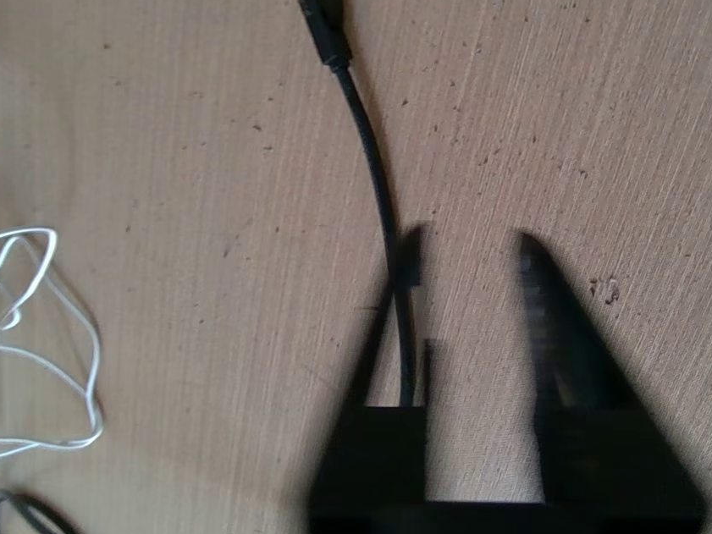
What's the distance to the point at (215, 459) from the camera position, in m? 0.32
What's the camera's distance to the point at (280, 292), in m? 0.27
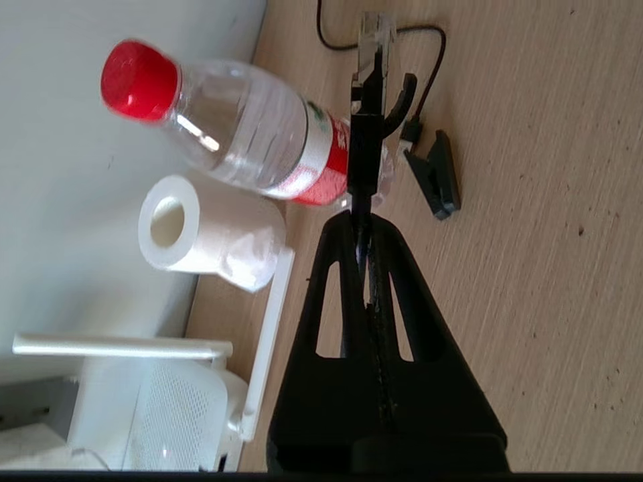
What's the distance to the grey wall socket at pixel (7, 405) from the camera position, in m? 0.35
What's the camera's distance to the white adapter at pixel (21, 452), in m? 0.34
